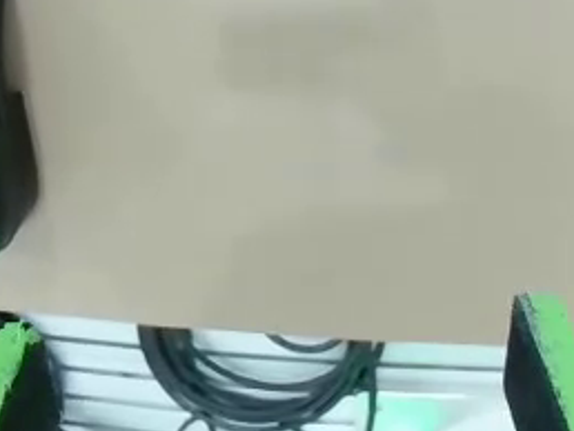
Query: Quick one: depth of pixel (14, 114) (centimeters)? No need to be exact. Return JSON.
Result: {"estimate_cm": 37}
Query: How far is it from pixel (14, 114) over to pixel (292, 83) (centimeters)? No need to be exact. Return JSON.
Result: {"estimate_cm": 14}
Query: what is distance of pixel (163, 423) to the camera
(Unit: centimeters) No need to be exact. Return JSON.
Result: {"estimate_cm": 65}
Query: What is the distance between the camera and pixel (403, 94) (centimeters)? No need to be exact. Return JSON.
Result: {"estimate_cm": 35}
